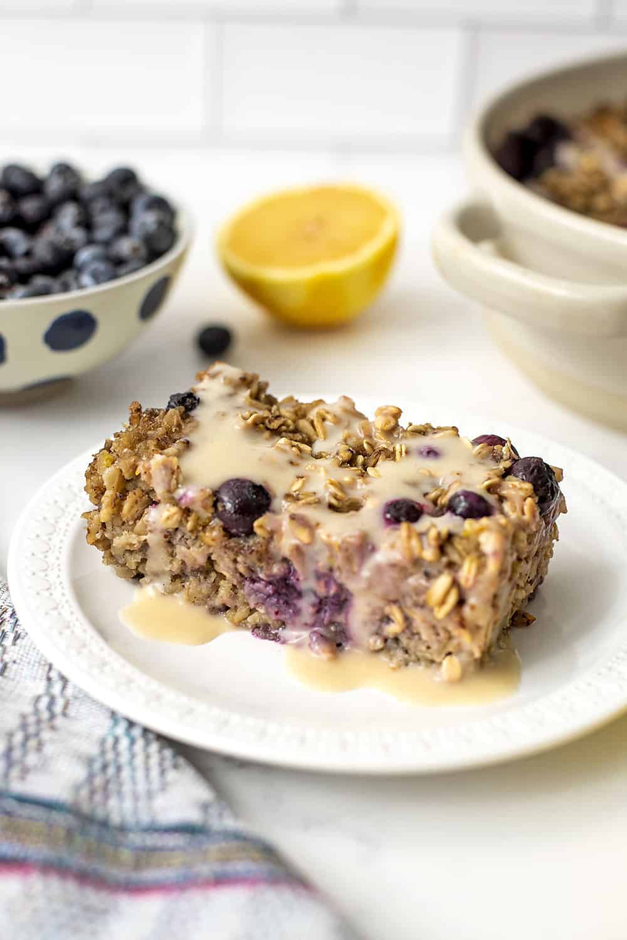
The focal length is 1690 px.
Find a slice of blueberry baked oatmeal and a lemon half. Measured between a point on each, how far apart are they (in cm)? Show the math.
Slice of blueberry baked oatmeal: pixel (325, 521), depth ≈ 37.7 cm
Lemon half: pixel (311, 252), depth ≈ 55.0 cm
Difference in the image plane ≈ 8.2 cm
Depth difference = 55.0 − 37.7 = 17.3 cm
Total distance = √(difference in the image plane² + depth difference²) = √(8.2² + 17.3²) = 19.1 cm
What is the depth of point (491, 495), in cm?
38.2
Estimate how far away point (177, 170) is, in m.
0.725
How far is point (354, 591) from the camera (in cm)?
37.7
